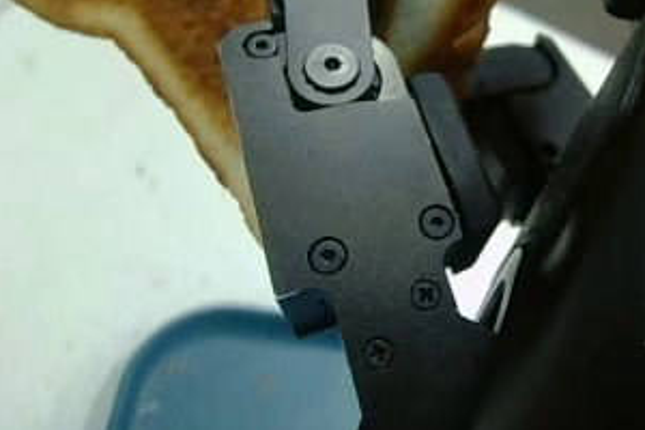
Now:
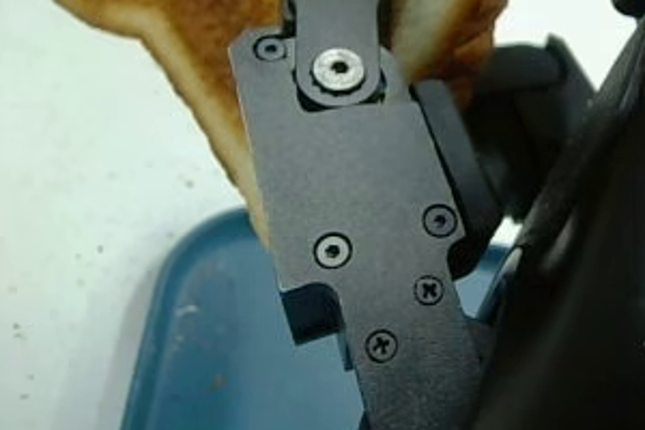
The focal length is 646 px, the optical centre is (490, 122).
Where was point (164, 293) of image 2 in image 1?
[127, 392]
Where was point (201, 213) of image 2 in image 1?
[167, 312]
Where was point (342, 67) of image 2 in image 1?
moved
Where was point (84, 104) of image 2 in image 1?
[65, 207]
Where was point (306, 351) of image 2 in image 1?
out of view
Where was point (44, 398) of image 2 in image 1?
out of view
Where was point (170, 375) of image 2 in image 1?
out of view
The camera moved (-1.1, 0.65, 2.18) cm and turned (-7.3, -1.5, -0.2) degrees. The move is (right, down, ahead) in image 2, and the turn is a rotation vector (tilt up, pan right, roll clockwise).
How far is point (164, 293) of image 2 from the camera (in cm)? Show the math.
Match in image 1: (127, 392)
Lens distortion: small
With the camera's turn undone = (127, 392) rotated by (7.3, 1.5, 0.2) degrees = (163, 296)
Disparity in y = 296 − 293 = 3 px, too small to triangulate
Estimated depth ≈ 20.4 cm
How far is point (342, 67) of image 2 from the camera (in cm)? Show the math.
Match in image 1: it moved, so can't triangulate
Estimated depth ≈ 8.0 cm
